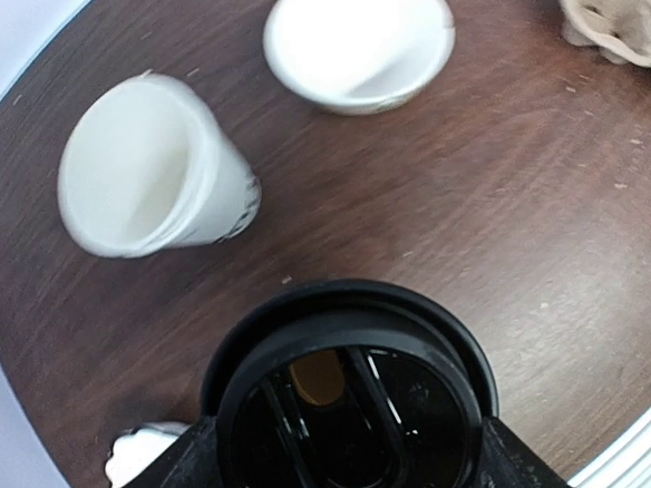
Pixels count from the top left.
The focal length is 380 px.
Q1. How far away from the viewer does the point at (x=239, y=169) sit?
(A) 385 mm
(B) 234 mm
A1. B

Q2. need distance the point at (x=99, y=25) to the point at (x=58, y=185)
(A) 119 mm
(B) 186 mm
A2. B

Q3. What's the camera's distance to the point at (x=575, y=429)?
(A) 115 mm
(B) 235 mm
(C) 28 mm
(D) 56 mm
A3. B

Q4. Could you tell me how far apart the point at (x=475, y=166) and the point at (x=239, y=169) really are?
(A) 288 mm
(B) 169 mm
A4. B

Q5. What's the range from the camera to the point at (x=58, y=185)?
(A) 149 mm
(B) 314 mm
A5. B

